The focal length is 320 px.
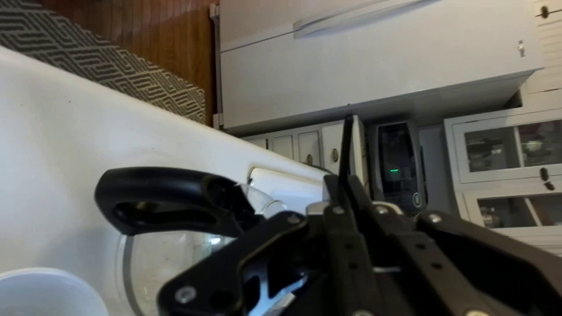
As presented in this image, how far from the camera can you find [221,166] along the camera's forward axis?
0.484m

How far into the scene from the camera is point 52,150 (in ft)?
0.840

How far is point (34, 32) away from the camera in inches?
45.49

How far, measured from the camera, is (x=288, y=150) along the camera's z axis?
2010mm

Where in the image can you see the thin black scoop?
(347, 142)

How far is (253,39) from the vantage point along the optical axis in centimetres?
210.1

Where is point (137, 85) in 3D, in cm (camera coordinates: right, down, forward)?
(-71.5, -36.3, 157.7)

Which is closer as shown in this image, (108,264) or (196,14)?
(108,264)

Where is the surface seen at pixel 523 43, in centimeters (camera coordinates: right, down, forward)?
(111.5, -54.1, 150.1)

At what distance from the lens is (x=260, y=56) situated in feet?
6.754

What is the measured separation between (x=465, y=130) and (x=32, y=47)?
2140 millimetres

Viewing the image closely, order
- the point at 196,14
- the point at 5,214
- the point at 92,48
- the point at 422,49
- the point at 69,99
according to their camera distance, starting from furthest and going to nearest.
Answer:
the point at 196,14
the point at 422,49
the point at 92,48
the point at 69,99
the point at 5,214

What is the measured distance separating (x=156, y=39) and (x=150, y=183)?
1.769m

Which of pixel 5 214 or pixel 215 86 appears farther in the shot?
pixel 215 86

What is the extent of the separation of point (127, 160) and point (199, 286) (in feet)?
0.893

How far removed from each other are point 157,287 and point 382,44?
174.6 cm

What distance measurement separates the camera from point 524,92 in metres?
1.824

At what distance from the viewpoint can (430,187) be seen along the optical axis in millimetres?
2024
